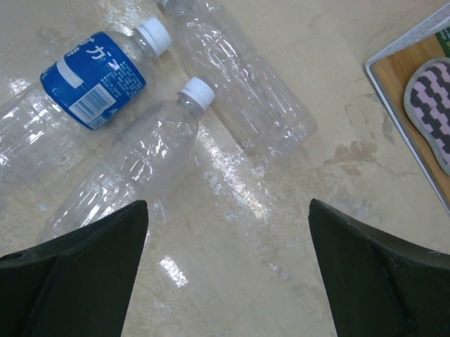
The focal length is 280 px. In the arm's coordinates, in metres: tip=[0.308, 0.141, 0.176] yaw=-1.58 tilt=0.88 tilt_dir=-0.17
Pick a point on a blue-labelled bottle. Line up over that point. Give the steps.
Blue-labelled bottle: at (91, 81)
Spot straight below the gripper: (201, 187)
Error right in the image ≈ -0.097 m
Error up in the image ≈ 0.093 m
Image right, in the arm's axes = (cos(yaw), sin(yaw)) = (cos(-1.58), sin(-1.58)) = (-0.009, -1.000)
Image up, in the arm's axes = (-sin(yaw), cos(yaw)) = (1.000, -0.009)
Move = error right × image right + error up × image up = -0.097 × (-0.009, -1.000) + 0.093 × (1.000, -0.009) = (0.094, 0.096) m
New position = tip + move = (0.308, 0.141) + (0.094, 0.096) = (0.402, 0.237) m
Distance to move = √(0.094² + 0.096²) = 0.134 m
Lined up already (within 0.02 m)? 0.134 ≥ 0.02, so no
